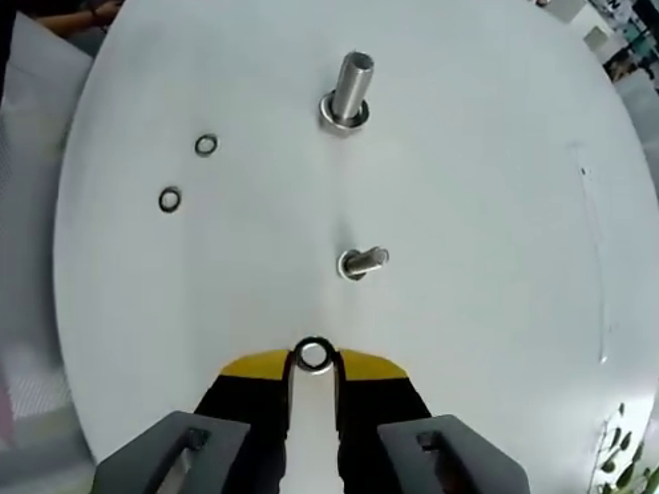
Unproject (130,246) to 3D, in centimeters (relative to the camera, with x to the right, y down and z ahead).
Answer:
(-13.7, 0.2, 16.1)

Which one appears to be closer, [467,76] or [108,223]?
[108,223]

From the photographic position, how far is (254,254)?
0.572 ft

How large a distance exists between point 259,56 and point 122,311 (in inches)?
9.17

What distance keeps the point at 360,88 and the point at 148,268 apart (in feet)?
0.593

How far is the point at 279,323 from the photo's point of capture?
0.171m

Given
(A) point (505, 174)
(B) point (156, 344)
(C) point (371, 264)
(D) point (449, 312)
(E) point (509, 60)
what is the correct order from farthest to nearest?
(E) point (509, 60) > (A) point (505, 174) > (D) point (449, 312) > (B) point (156, 344) > (C) point (371, 264)

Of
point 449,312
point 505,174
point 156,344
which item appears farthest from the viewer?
point 505,174

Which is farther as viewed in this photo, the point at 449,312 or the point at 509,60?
the point at 509,60

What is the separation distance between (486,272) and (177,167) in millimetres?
247

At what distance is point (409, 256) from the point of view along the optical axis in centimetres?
19.0

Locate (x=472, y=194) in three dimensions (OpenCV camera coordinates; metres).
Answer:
(0.117, -0.041, 0.207)

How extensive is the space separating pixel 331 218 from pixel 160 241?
118 mm

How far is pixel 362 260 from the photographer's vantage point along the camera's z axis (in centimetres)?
14.9

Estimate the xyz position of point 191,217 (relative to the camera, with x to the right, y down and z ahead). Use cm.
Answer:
(-9.1, -1.9, 17.1)

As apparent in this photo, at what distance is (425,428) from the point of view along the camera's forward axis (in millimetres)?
59

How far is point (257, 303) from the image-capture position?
170 mm

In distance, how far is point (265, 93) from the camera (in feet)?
0.633

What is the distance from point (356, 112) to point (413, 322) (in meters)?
0.149

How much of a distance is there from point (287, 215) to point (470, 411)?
0.696ft

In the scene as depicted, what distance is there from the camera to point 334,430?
6.47 inches

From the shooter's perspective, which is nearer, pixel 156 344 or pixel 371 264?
pixel 371 264

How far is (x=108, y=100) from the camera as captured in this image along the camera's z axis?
0.172 m
